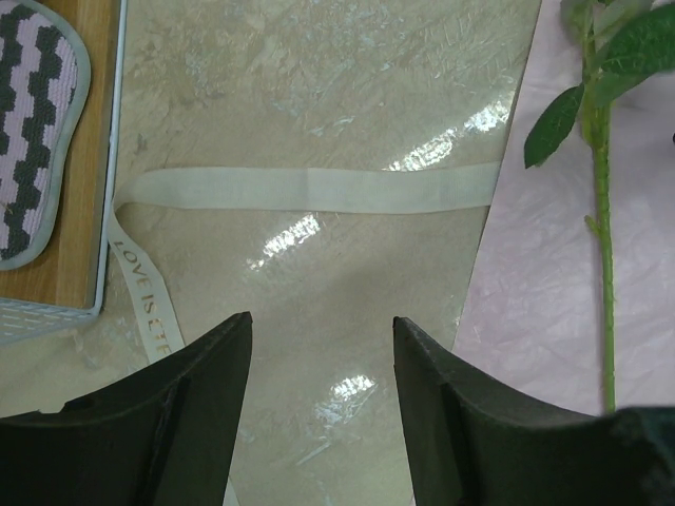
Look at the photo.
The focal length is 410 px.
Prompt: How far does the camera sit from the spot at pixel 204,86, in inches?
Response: I'd say 9.7 in.

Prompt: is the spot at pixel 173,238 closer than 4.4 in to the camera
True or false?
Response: false

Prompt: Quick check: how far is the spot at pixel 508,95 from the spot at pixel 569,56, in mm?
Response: Close to 37 mm.

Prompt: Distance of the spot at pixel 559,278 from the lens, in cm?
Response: 23.5 cm.

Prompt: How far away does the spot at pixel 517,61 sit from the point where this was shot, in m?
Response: I'd estimate 0.232 m.

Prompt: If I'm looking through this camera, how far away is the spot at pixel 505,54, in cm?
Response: Roughly 23.2 cm.

